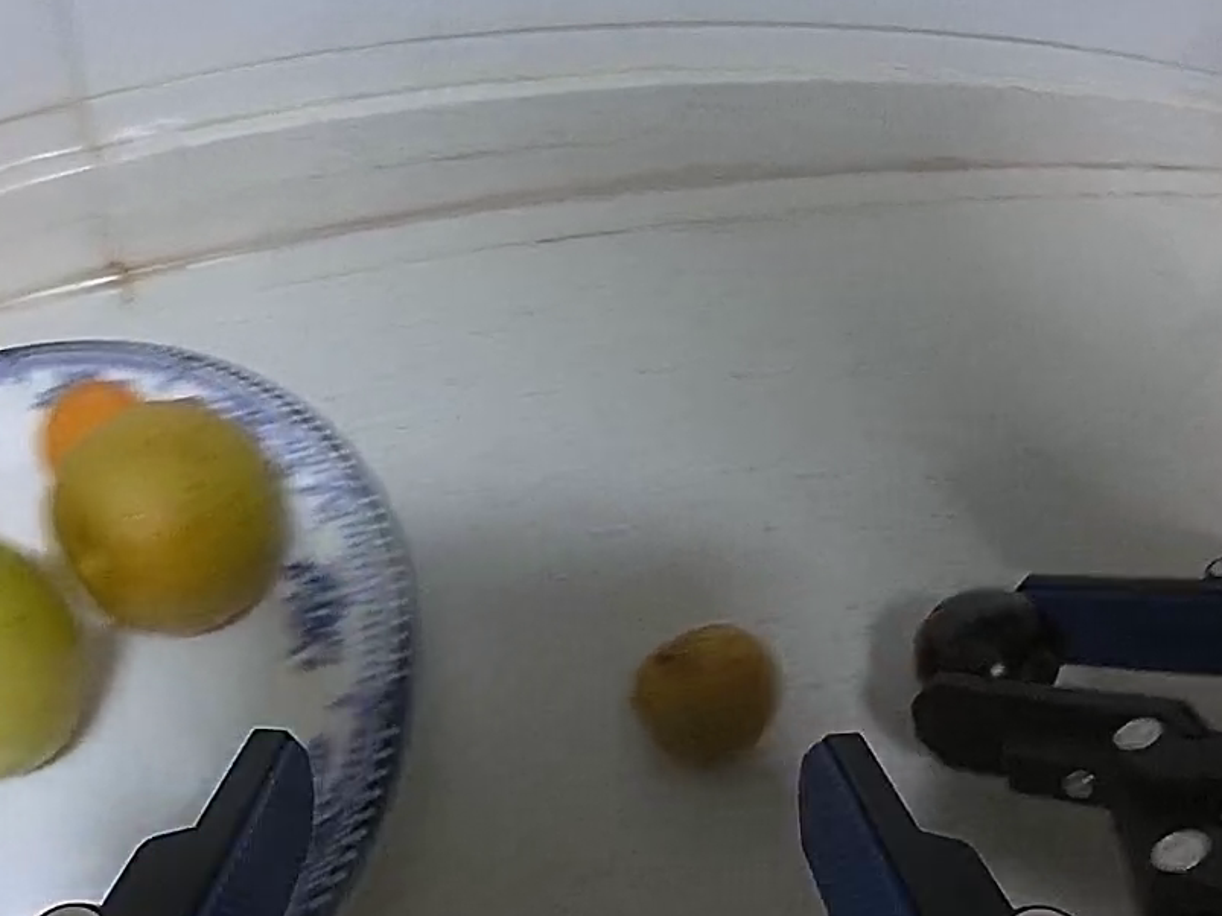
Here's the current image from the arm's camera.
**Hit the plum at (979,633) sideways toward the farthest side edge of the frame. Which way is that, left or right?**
Left

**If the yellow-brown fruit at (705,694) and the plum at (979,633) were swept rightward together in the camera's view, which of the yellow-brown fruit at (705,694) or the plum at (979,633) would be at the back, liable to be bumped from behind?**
The yellow-brown fruit

